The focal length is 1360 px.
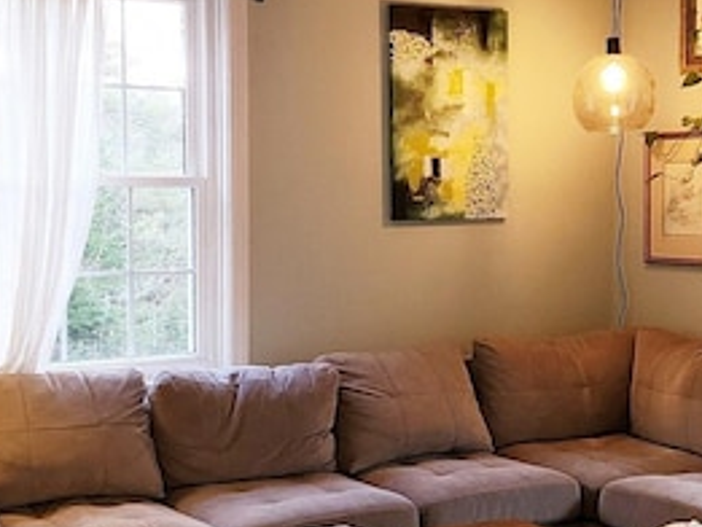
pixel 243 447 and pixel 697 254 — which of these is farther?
pixel 697 254

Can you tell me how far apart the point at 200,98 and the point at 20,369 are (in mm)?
1115

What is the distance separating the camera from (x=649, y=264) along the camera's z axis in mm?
5435

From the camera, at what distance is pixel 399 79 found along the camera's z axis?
503 centimetres

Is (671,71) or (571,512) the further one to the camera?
(671,71)

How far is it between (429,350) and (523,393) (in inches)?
15.3

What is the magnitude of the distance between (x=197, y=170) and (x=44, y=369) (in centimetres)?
87

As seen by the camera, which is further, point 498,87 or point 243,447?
point 498,87

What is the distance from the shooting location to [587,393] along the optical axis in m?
5.00

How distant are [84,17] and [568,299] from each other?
89.6 inches

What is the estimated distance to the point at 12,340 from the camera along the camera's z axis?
169 inches

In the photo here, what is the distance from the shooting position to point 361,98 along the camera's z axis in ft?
16.3

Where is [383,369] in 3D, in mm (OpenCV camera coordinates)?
(114, 367, 4683)

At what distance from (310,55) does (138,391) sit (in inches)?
53.7

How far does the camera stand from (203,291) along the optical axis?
477 cm

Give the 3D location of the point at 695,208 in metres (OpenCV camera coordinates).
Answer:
(1.34, -0.21, 5.17)

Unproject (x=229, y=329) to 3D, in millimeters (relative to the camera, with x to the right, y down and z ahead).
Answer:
(-414, 229, 4747)

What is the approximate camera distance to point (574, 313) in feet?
18.2

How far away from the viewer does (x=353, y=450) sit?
179 inches

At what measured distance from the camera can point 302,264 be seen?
4.88 metres

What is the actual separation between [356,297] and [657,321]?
129 cm
